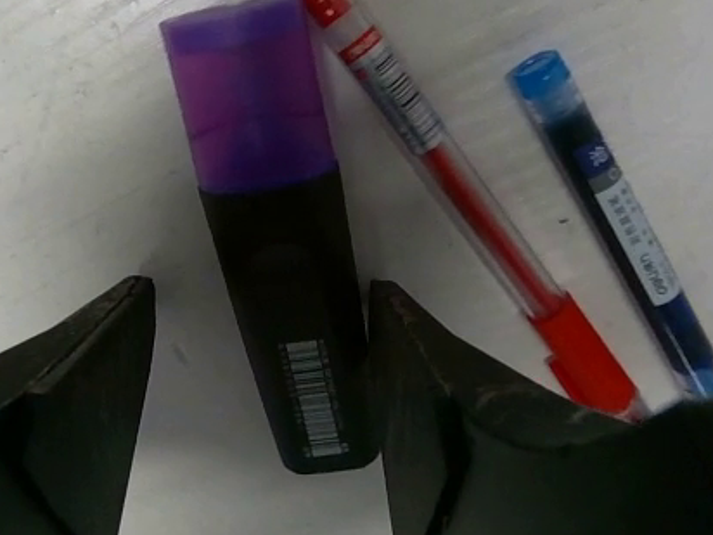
- Determine the physical width of the purple highlighter at (x=244, y=64). I need it in centimetres. Leave out the unit.
= 2.5
- How far back from the lens is the purple highlighter at (x=244, y=64)? I need it in centimetres. Leave out the unit.
= 11.7
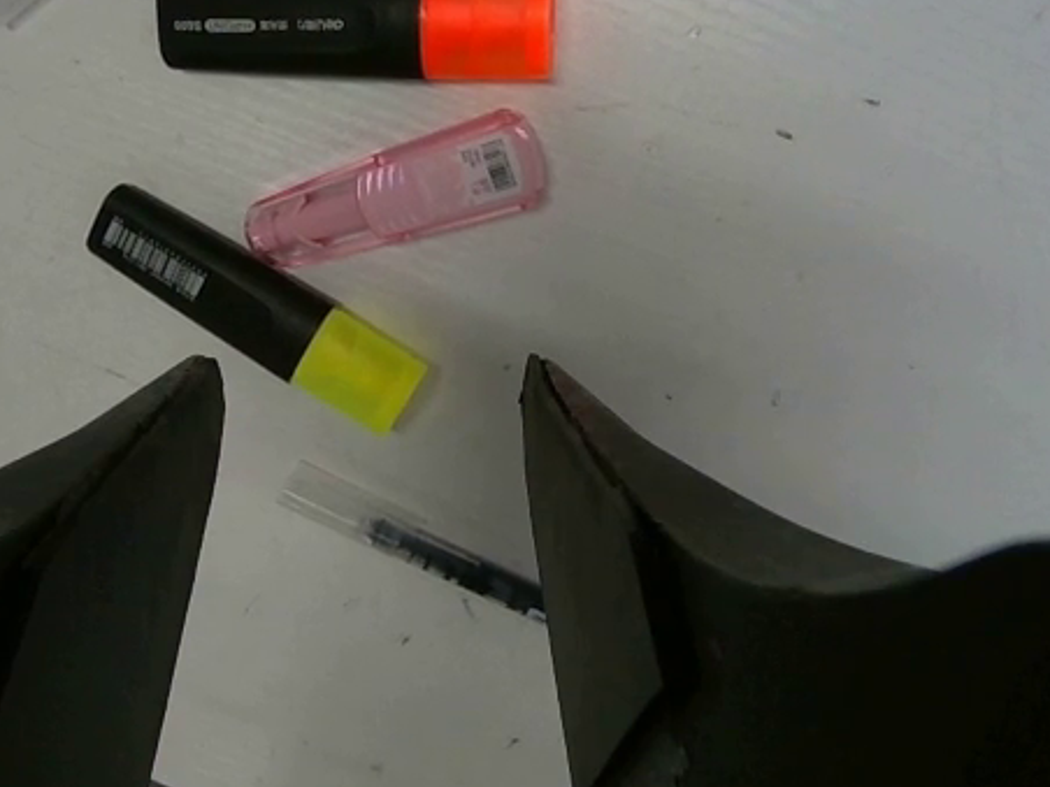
- Determine the physical width of the yellow-ended highlighter at (x=277, y=321). I need it in centimetres. Leave out the unit.
= 2.5
- How far back from the lens is the yellow-ended highlighter at (x=277, y=321)? I need it in centimetres. Leave out the unit.
= 25.9
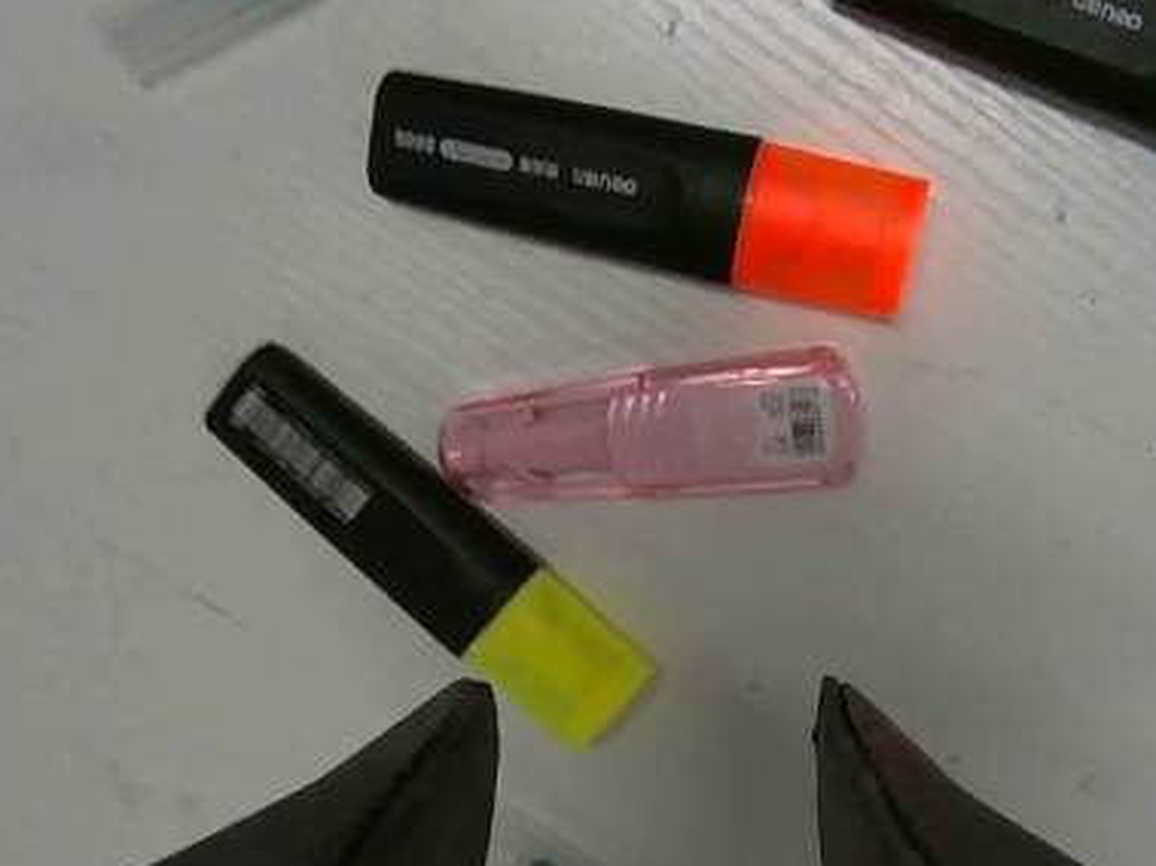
- How far back from the lens is the yellow-ended highlighter at (x=376, y=498)? I need it in centimetres. Leave out the unit.
= 24.4
